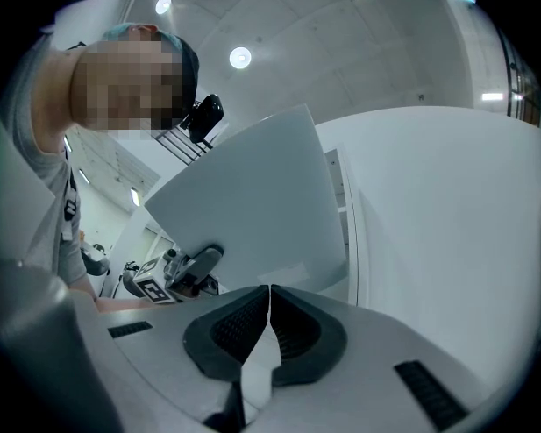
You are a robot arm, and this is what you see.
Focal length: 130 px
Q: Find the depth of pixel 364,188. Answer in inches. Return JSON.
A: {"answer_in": 22.3}
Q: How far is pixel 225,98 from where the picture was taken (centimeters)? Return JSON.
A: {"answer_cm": 279.3}
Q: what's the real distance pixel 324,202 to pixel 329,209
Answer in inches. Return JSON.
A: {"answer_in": 0.6}
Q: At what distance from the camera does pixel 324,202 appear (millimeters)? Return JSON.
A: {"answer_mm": 172}
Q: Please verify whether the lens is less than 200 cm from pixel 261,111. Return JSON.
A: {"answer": false}
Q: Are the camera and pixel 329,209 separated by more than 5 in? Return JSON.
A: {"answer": true}
